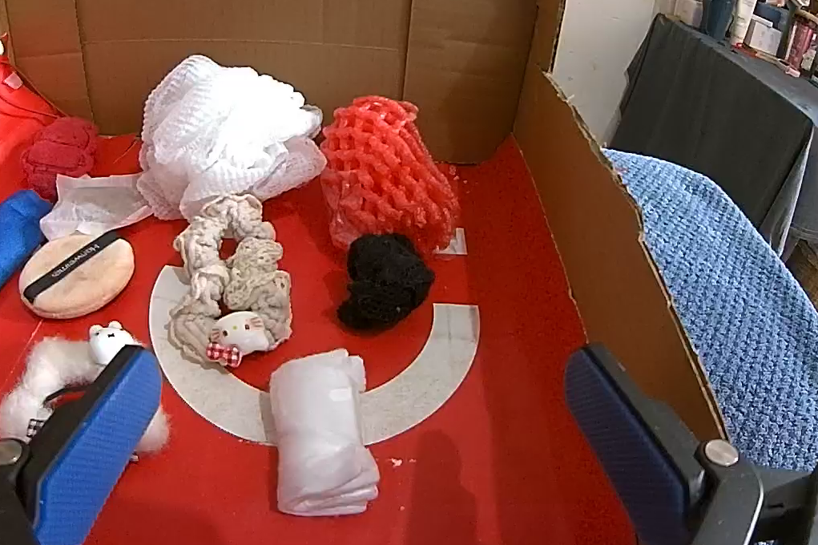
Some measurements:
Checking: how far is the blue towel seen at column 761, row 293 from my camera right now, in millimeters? Somewhere near 212mm.
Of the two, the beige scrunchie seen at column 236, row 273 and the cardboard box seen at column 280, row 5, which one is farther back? Probably the cardboard box.
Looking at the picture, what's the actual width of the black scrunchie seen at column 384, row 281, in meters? roughly 0.032m
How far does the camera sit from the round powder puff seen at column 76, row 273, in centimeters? 17.8cm or so.
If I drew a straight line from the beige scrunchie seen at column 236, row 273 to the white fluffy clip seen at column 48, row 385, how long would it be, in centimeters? I'd say 8.3cm.
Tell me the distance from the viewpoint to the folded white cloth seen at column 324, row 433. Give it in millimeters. 129mm or so.
